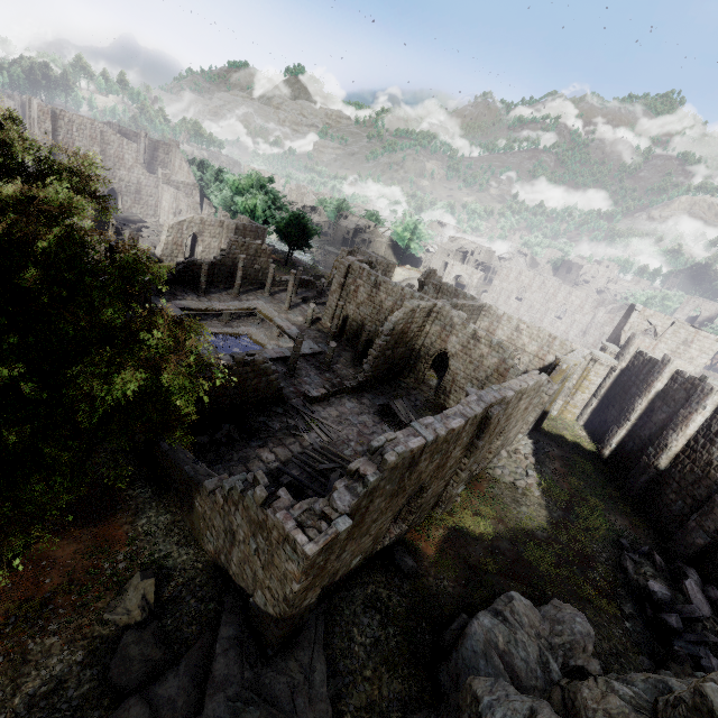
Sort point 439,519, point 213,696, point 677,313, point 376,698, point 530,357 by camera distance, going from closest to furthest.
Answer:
point 213,696, point 376,698, point 439,519, point 530,357, point 677,313

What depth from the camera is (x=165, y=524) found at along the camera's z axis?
13.7m

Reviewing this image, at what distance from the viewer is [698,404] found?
20562 mm

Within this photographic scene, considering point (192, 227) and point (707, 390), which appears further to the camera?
point (192, 227)

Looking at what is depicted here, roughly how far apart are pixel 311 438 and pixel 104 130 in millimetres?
55170

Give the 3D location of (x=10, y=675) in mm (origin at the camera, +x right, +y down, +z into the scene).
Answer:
(-8771, 7980, 9039)

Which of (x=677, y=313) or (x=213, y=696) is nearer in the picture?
(x=213, y=696)

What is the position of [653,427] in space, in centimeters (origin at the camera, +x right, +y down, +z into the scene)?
(1937, 454, 2361)

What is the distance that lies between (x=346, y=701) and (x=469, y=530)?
9076 mm

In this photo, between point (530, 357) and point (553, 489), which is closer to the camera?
point (553, 489)

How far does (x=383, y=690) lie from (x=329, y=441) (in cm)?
1098

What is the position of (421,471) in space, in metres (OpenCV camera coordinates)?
(2.16, 3.91, 12.45)

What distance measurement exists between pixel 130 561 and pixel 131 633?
265 centimetres

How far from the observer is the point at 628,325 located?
36.2 metres

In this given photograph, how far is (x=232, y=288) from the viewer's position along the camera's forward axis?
36.2 m

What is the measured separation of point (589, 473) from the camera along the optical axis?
2417 cm

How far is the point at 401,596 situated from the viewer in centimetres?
1338

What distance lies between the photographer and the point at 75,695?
9062 mm

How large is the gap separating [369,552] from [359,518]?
4.10 meters

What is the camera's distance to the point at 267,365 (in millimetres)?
18453

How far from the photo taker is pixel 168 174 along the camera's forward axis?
183 ft

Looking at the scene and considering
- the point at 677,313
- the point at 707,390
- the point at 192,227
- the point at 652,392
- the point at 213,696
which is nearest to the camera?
the point at 213,696

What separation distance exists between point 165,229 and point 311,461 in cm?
3659
